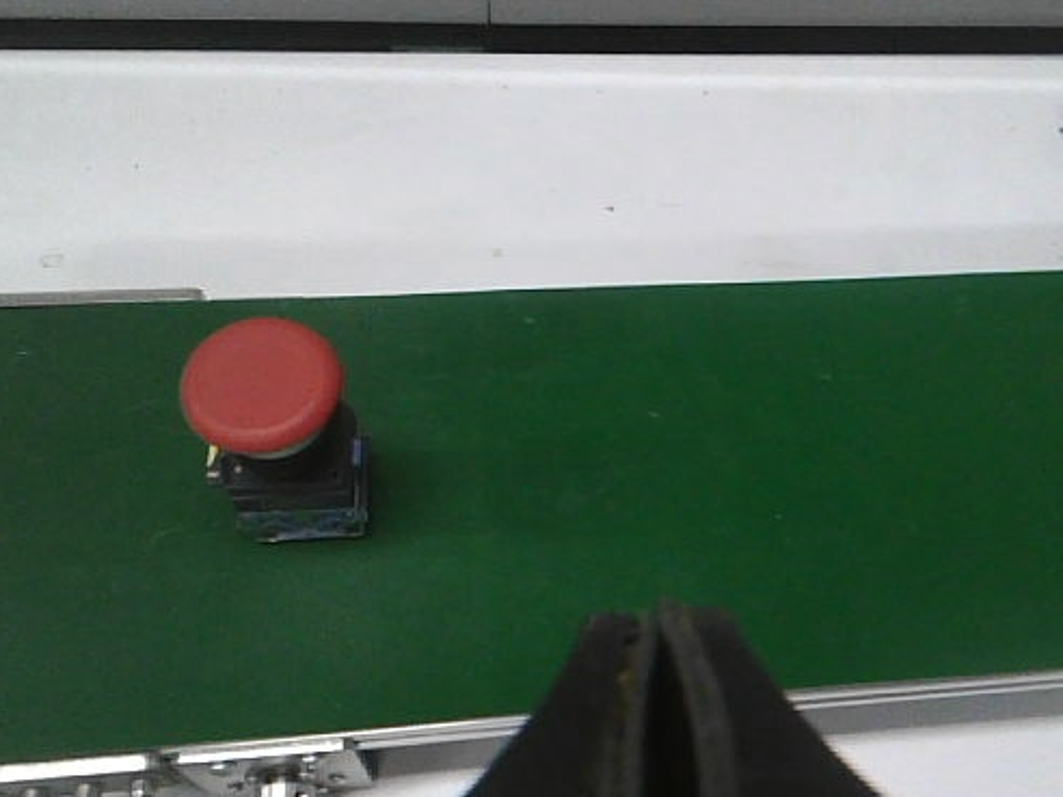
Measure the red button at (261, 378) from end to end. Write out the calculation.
Real size ≈ 3.5 cm
Edge pixels: (261, 318), (261, 454)
Apparent size = 454 − 318 = 136 px
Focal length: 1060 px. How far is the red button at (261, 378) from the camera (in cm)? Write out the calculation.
Depth = focal length × real size ÷ apparent size = 1060 × 3.5 ÷ 136 = 27.3 cm
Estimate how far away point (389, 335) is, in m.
0.355
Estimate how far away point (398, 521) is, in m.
0.326
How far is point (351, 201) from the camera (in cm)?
46.0
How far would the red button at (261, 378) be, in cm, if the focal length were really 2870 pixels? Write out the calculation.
Depth = focal length × real size ÷ apparent size = 2870 × 3.5 ÷ 136 = 73.9 cm
